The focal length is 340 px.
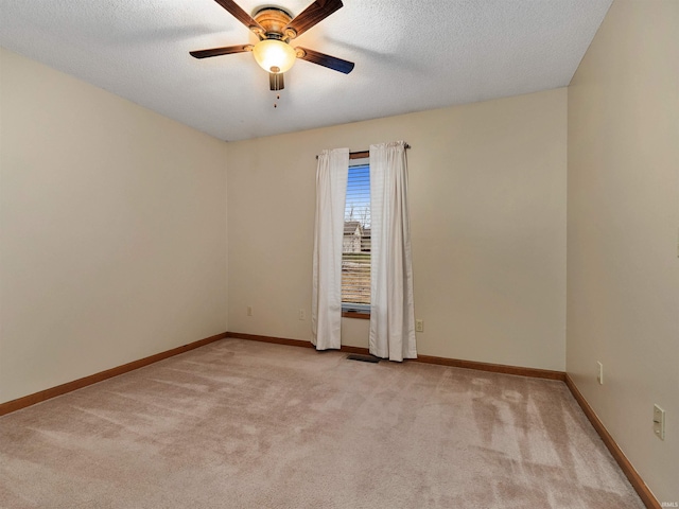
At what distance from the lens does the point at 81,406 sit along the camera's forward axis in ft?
8.04

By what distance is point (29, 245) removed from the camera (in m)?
2.47

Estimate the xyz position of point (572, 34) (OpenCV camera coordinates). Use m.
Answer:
(1.52, -1.44, 2.20)

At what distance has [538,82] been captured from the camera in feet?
9.30

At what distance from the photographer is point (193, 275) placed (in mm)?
3951

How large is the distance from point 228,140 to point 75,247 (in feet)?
7.48

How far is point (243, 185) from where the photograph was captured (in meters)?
4.36

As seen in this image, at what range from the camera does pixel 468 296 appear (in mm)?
3262

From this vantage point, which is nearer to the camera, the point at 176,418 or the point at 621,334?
the point at 621,334

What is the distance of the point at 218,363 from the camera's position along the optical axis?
3.42 metres

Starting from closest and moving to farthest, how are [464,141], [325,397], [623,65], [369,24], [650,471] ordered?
[650,471] → [623,65] → [369,24] → [325,397] → [464,141]

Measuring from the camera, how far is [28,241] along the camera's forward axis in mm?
2463

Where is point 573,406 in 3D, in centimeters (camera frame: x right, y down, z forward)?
(169, 110, 244)

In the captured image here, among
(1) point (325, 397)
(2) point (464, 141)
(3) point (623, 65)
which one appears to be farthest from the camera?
(2) point (464, 141)

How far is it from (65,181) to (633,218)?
3798 mm

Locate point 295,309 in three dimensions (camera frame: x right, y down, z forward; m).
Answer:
(-0.53, 0.66, 4.08)

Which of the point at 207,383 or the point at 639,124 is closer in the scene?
the point at 639,124

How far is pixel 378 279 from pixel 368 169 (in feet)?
4.07

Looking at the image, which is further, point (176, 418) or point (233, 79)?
point (233, 79)

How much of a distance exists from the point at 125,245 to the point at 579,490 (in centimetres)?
372

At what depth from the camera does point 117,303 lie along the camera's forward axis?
10.1ft

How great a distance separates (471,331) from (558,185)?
1530mm

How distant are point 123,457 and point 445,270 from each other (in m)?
2.86
